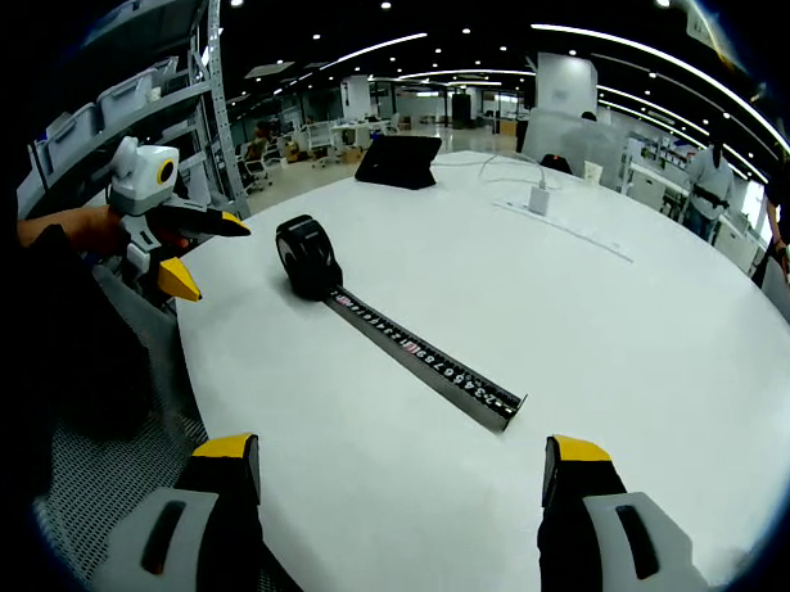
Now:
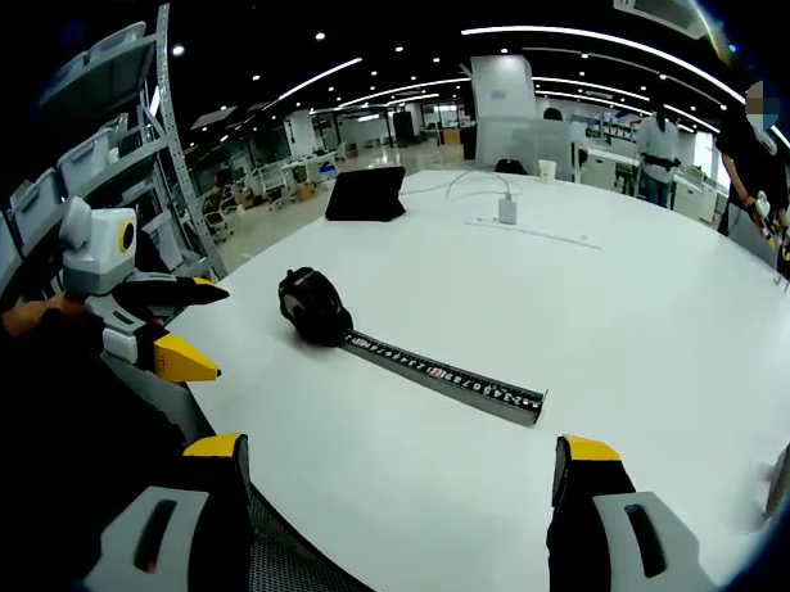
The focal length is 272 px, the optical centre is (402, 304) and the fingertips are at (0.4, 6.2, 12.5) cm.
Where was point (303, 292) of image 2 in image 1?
[295, 238]
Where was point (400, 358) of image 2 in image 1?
[377, 324]
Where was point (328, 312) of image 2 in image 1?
[316, 263]
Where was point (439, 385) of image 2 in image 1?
[409, 362]
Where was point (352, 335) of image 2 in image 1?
[338, 292]
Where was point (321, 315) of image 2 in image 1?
[310, 265]
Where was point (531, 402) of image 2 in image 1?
[504, 405]
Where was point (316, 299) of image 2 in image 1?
[306, 248]
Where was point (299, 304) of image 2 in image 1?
[290, 251]
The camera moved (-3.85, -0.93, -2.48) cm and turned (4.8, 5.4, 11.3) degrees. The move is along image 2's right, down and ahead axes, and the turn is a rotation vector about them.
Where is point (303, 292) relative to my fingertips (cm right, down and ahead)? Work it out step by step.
In image 1: (295, 238)
Lens distortion: too large to triangulate
Estimated depth ≈ 28.3 cm
Right of the camera ≈ -10.8 cm
Down from the camera ≈ -1.4 cm
Offset = (right, down, depth) - fingertips = (-10.8, -1.4, 28.3) - (0.4, 6.2, 12.5) = (-11.2, -7.6, 15.8) cm
Is that point where the fingertips would close? no
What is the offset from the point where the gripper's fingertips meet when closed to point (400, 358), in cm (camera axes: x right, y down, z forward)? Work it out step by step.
In image 1: (377, 324)
Lens distortion: small
Without the rotation = (377, 324) rotated by (-4.8, -5.4, -11.3) degrees = (357, 355)
Disparity in x = 357 - 400 = -43 px
Pixels from centre = 357 - 402 = -45 px
Depth = (focal length * move right - pixels from centre * move ahead) / disparity = (272 * (-3.85) - (-45) * (-2.48)) / (-43) = (-1047.2 - 111.6) / (-43) = -1158.8 / (-43) = 26.9 cm
Right of the camera = (x - centre x) * depth / focal length = (400 - 402) * 26.9 / 272 = -0.2 cm
Down from the camera = (y - centre y) * depth / focal length = (358 - 304) * 26.9 / 272 = 5.3 cm
Offset = (right, down, depth) - fingertips = (-0.2, 5.3, 26.9) - (0.4, 6.2, 12.5) = (-0.6, -0.9, 14.4) cm
Is that point where the fingertips would close? no
